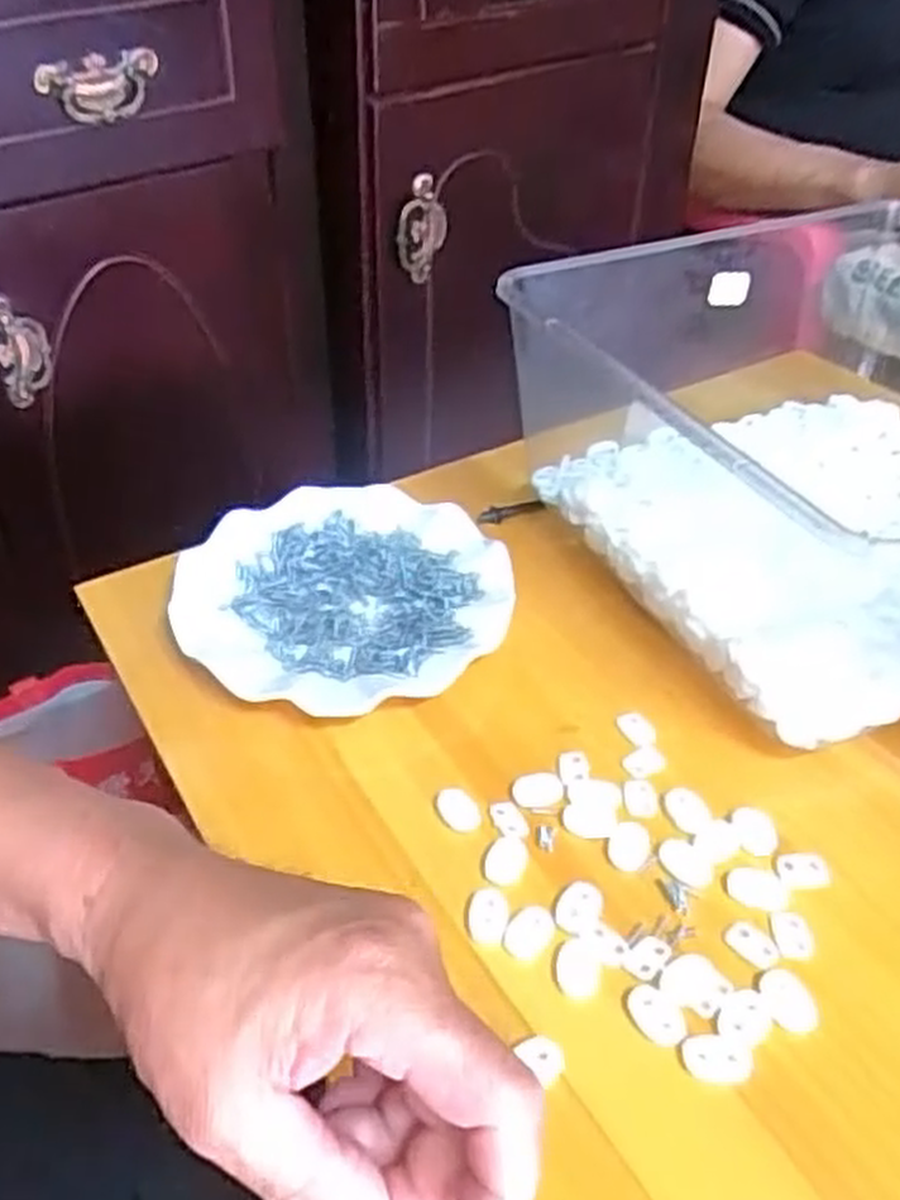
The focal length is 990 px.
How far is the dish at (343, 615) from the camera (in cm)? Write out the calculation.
Opposite edges: (167, 606), (516, 595)
True size ≈ 19.7 cm
Size in pixels = sqrt((516 - 167)^2 + (606 - 595)^2) = 349 px
Depth = focal length * true size / size in pixels = 990 * 19.7 / 349 = 55.9 cm
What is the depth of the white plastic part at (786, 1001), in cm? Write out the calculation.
Opposite edges: (771, 968), (805, 1033)
True size ≈ 2.7 cm
Size in pixels = sqrt((805 - 771)^2 + (1033 - 968)^2) = 73 px
Depth = focal length * true size / size in pixels = 990 * 2.7 / 73 = 36.6 cm
